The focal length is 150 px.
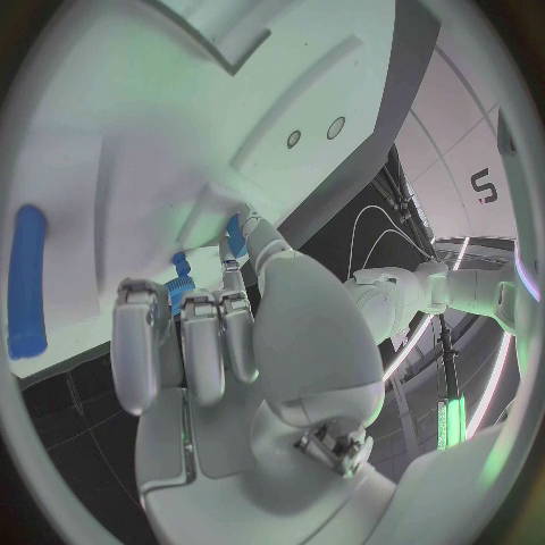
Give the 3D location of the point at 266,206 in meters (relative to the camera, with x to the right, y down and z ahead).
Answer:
(-0.001, -0.057, 0.159)

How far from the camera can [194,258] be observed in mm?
155

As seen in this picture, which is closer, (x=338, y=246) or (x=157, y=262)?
(x=157, y=262)

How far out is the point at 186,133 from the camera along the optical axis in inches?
2.21

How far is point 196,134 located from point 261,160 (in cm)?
4.9

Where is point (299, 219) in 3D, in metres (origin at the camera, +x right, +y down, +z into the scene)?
(0.065, -0.087, 0.306)

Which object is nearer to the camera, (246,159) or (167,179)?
(167,179)

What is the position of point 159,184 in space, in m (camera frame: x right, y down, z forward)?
(-0.059, -0.038, 0.066)

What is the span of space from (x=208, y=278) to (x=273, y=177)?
16.3cm

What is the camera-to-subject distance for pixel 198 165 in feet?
0.247

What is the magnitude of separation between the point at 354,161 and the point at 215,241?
27.0cm

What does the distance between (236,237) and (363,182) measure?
0.509m

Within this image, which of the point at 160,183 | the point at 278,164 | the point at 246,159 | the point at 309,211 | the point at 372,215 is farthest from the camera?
the point at 372,215

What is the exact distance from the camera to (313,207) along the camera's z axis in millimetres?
302

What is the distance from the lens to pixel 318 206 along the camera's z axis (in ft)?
1.045

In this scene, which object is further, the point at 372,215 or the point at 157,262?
the point at 372,215

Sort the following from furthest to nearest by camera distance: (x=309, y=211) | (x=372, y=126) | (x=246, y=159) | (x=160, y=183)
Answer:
(x=309, y=211), (x=372, y=126), (x=246, y=159), (x=160, y=183)

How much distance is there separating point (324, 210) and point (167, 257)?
1.273 feet

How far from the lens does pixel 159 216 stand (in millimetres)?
82

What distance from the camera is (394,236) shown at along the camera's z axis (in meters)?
0.618

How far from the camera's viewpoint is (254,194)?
132 mm

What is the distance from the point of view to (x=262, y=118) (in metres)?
0.075

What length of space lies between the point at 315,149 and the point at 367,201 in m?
0.620
